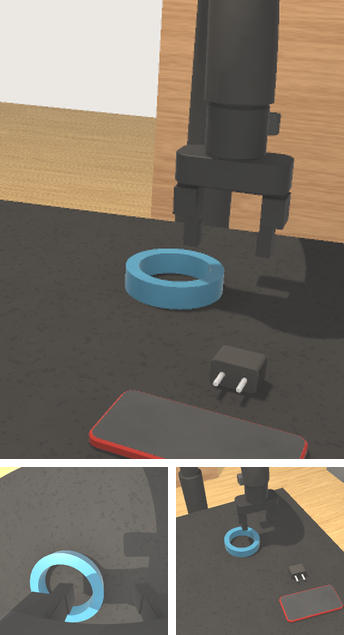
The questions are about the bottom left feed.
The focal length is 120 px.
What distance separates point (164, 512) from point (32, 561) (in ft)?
0.691

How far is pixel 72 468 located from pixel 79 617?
0.707 ft

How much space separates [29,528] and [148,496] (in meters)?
0.180

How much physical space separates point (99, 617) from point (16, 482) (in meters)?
0.268

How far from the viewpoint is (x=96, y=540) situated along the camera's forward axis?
156mm

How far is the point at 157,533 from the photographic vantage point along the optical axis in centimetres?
14.2

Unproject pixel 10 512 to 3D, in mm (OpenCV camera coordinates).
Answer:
(-128, -63, 171)

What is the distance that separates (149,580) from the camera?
15.2 cm

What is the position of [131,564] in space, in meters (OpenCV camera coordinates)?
(0.065, 0.019, 0.153)

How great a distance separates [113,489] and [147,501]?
0.167 feet

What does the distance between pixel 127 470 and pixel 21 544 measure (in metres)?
0.195

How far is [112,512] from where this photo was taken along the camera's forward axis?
147 millimetres

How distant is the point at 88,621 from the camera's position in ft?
0.581

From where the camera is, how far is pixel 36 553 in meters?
0.172

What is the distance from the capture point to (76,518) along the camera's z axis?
0.510 ft

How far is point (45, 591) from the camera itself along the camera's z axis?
0.169m

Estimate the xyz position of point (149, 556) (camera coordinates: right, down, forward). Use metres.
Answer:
(0.090, 0.008, 0.148)

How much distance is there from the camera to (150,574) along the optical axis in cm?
15.1
